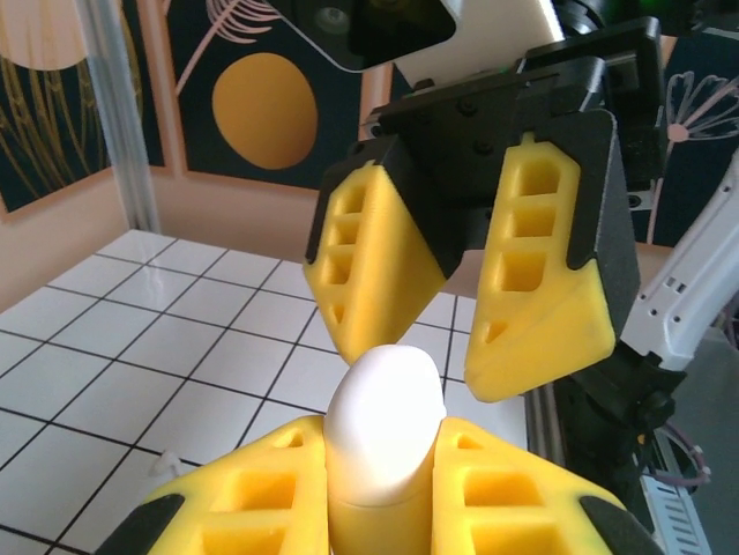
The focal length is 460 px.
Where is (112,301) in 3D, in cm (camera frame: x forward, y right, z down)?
(65.6, -36.8, 3.0)

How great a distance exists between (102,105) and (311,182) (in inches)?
14.18

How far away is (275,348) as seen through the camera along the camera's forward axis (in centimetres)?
59.9

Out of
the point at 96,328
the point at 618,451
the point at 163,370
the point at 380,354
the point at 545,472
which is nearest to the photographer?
the point at 545,472

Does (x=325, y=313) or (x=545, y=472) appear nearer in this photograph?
(x=545, y=472)

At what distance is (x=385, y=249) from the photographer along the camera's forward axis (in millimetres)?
144

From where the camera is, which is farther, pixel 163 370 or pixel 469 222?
pixel 163 370

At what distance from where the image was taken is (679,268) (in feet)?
1.267

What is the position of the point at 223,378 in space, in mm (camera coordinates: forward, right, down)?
(549, -173, 119)

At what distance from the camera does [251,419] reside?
1.651ft

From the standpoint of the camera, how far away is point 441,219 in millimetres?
176

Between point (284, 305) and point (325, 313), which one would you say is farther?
point (284, 305)

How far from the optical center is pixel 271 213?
81.6cm

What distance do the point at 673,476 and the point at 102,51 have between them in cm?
94.9

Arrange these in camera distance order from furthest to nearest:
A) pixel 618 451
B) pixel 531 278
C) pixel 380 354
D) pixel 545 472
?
pixel 618 451 → pixel 531 278 → pixel 380 354 → pixel 545 472

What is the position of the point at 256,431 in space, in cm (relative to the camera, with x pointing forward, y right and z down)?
(48.9, -11.9, 16.3)

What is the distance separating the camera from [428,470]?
7.6 centimetres

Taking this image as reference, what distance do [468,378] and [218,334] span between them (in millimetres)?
555

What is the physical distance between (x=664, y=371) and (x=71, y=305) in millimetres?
721

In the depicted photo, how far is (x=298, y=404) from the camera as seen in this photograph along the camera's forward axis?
0.525m

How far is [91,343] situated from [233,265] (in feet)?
0.812

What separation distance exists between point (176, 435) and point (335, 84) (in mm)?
520

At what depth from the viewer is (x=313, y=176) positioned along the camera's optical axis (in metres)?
0.763
